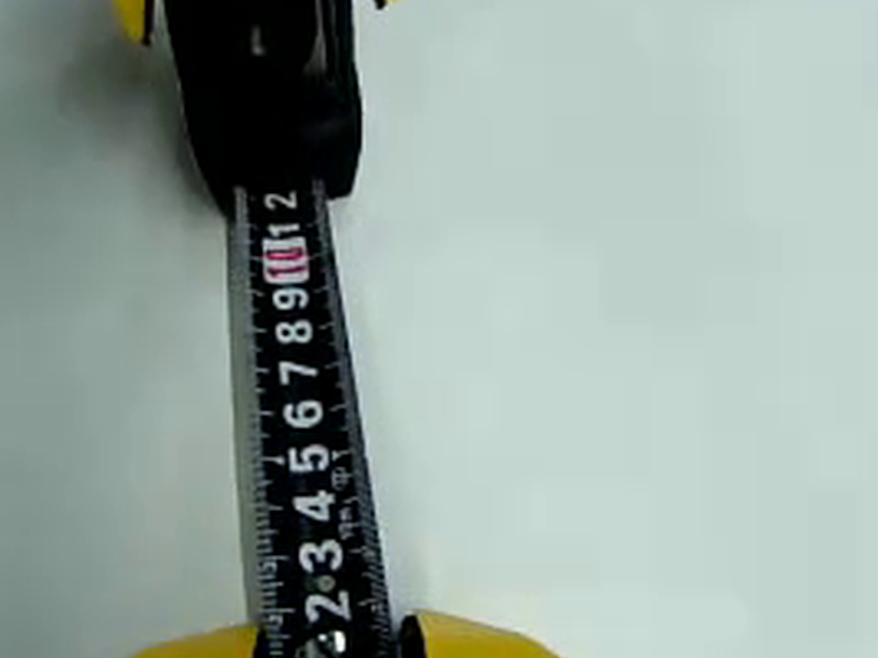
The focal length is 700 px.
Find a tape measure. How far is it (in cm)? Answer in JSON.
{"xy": [304, 435], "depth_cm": 14.0}
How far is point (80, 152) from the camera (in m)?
0.207
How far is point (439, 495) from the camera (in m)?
0.142
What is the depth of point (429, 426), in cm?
15.1
